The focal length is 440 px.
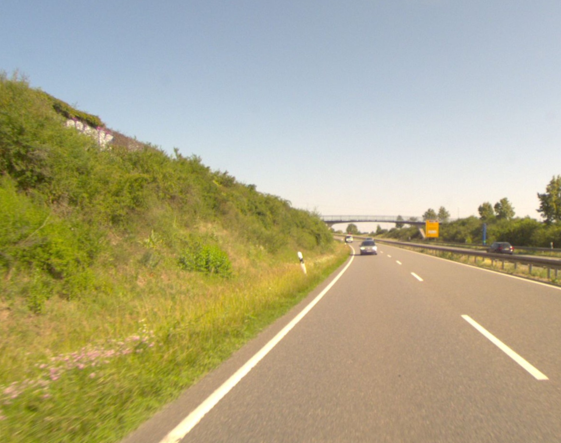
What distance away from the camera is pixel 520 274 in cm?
1785

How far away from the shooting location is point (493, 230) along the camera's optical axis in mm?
72433

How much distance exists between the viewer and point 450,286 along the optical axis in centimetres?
1405

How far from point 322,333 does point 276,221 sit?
4055 centimetres

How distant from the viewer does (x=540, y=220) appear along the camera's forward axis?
59.2 metres

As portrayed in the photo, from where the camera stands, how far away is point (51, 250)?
10.9 m

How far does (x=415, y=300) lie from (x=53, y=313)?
27.2ft

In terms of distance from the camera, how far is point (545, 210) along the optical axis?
54028mm

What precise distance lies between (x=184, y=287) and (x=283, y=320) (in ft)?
20.6

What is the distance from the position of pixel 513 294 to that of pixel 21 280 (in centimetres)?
1198

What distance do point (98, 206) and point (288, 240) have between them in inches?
975

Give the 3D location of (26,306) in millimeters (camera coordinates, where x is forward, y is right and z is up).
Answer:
(9391, -4602, -1654)

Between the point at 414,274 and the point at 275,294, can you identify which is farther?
the point at 414,274

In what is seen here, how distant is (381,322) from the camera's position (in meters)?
8.61

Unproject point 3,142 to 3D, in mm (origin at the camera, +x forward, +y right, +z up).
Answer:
(13357, -6903, 1984)

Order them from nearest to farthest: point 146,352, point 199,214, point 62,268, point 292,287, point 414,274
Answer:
1. point 146,352
2. point 62,268
3. point 292,287
4. point 414,274
5. point 199,214

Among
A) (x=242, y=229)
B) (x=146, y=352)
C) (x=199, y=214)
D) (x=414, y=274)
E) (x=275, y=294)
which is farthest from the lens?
(x=242, y=229)

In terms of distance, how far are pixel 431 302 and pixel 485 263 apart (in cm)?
1547

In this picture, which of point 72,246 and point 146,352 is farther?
point 72,246

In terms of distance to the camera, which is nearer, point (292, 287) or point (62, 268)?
point (62, 268)

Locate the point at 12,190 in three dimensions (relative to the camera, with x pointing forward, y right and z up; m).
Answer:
(12.58, -6.36, 0.70)

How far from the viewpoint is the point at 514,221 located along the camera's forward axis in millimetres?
69259

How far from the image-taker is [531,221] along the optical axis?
190 ft
